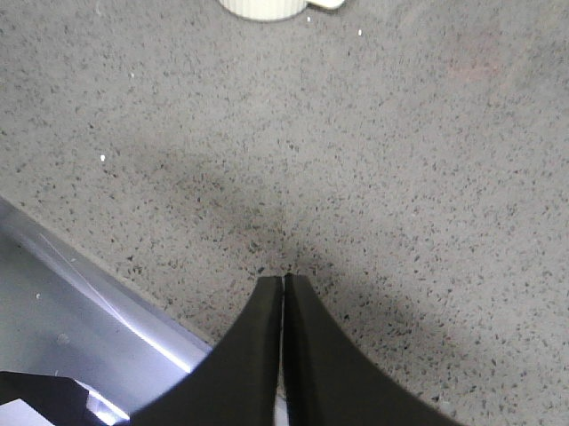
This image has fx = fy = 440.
[request] how far away is point [503, 210] from point [222, 156]
Measure in mm. A rough figure will do. Format: JSON
[reply] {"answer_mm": 164}
[request] How far are point [247, 363] and point [201, 251] from each other in mm? A rough figure will do. Format: JSON
[reply] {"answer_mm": 159}
[request] Give me the range from the camera to point [532, 403]. Measure in mm. A rough figure will do. Format: JSON
[reply] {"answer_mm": 201}
[request] distance camera point [247, 363]
Measure in mm. A rough figure will do. Format: JSON
[reply] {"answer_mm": 73}
